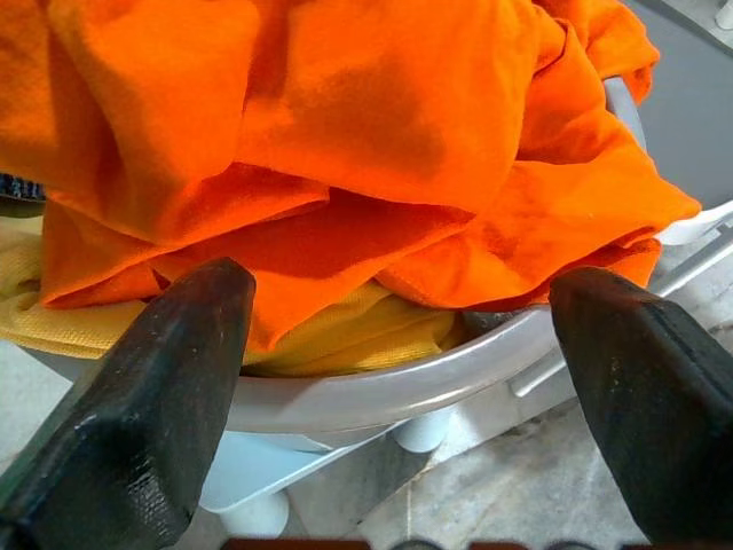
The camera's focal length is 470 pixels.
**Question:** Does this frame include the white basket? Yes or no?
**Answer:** yes

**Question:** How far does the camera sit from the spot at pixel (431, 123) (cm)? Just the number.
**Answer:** 10.6

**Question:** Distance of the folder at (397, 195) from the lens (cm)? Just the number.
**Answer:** no folder in view

